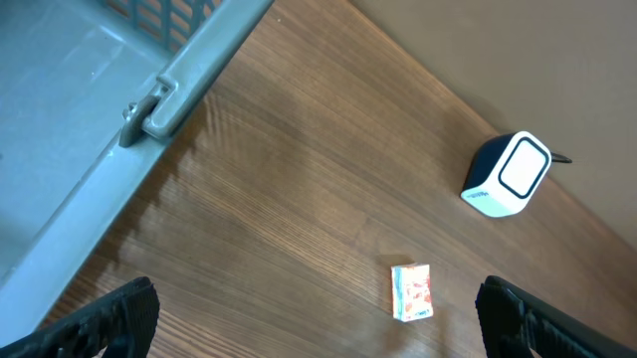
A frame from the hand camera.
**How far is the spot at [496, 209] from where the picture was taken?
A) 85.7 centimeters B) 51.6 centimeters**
B) 51.6 centimeters

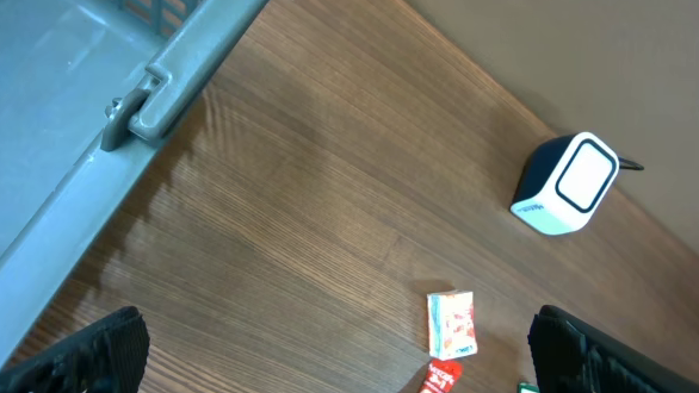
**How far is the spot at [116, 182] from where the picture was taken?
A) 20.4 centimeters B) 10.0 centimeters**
A) 20.4 centimeters

